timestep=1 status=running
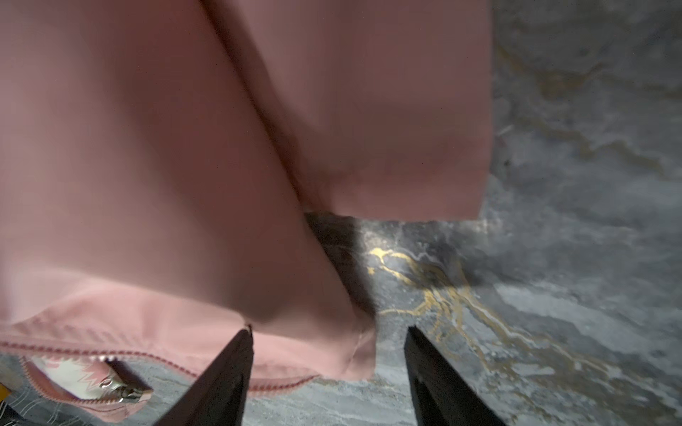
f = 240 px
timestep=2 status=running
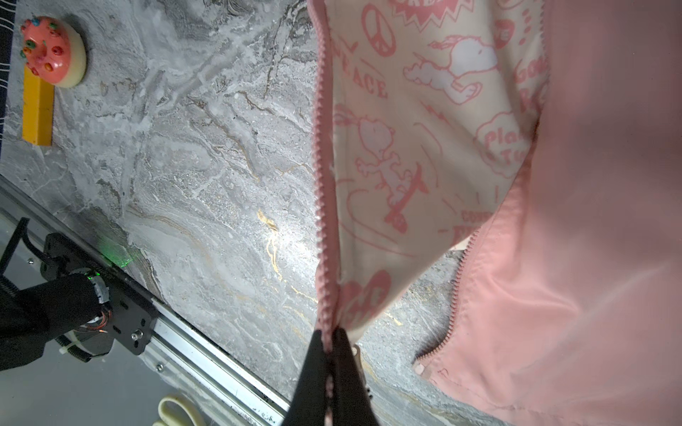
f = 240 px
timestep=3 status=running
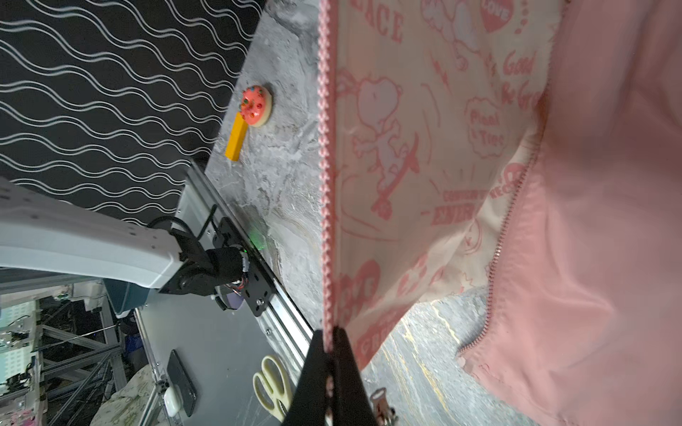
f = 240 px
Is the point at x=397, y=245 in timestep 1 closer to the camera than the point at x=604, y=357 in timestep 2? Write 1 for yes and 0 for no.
1
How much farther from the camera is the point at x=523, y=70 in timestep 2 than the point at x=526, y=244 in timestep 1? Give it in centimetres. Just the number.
8.8
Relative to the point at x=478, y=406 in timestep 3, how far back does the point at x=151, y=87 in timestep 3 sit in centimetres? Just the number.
22.6
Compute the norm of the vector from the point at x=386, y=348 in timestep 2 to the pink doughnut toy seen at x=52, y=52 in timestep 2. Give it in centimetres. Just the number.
47.2
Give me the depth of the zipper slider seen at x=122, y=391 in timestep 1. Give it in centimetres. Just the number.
23.5
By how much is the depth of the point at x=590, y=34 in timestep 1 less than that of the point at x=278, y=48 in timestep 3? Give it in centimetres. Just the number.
37.4
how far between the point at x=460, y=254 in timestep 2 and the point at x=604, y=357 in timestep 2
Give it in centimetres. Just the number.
12.3
